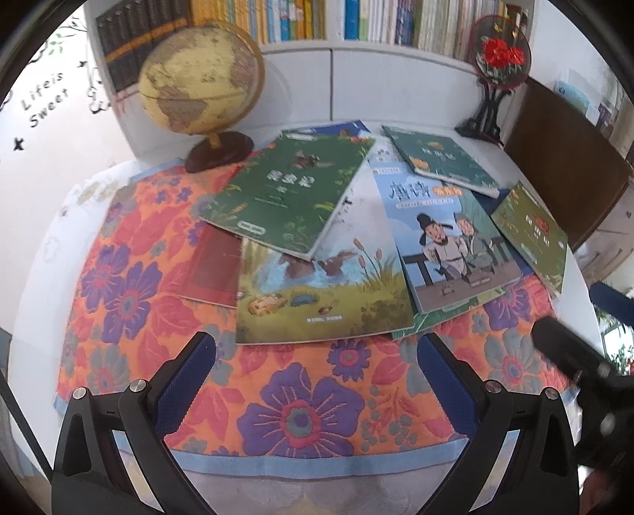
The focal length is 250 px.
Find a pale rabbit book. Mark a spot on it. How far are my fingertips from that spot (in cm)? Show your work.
Where the fingertips would meet: at (314, 327), depth ≈ 13.1 cm
Pale rabbit book: at (351, 292), depth ≈ 23.7 cm
Ahead = object depth − fingertip depth = 23.7 − 13.1 = 10.6 cm
Right of the fingertips ≈ 3.6 cm
Down from the fingertips ≈ -0.7 cm
Total distance = √(ahead² + right² + down²) = √(10.6² + 3.6² + (-0.7)²) = 11.2 cm
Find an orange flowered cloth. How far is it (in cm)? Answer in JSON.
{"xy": [357, 397], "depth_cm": 19.7}
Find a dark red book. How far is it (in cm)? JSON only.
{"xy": [212, 277], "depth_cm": 25.8}
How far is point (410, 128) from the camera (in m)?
0.429
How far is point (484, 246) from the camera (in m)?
0.256
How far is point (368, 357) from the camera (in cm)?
21.5
